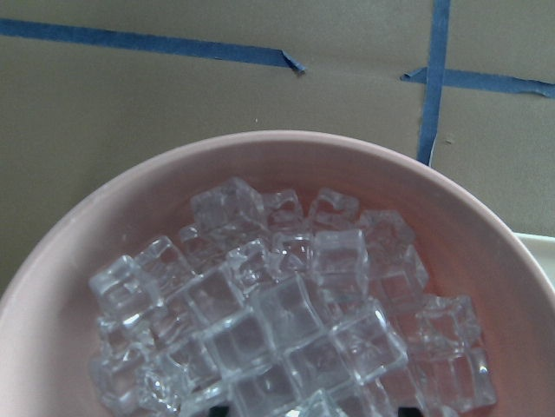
<question>Find out if the point at (x=263, y=48) is farther than 100 millimeters from the camera
Yes or no?</question>
<answer>Yes.</answer>
<question>Find out if the point at (x=52, y=136) is farther than 500 millimeters from the camera
Yes or no?</question>
<answer>No.</answer>
<question>Find out if the point at (x=107, y=347) is farther than 100 millimeters from the camera
Yes or no?</question>
<answer>Yes.</answer>
<question>Find out if the point at (x=161, y=31) is farther than 500 millimeters from the camera
Yes or no?</question>
<answer>No.</answer>
<question>Find out if the point at (x=216, y=383) is farther than 300 millimeters from the camera
Yes or no?</question>
<answer>No.</answer>
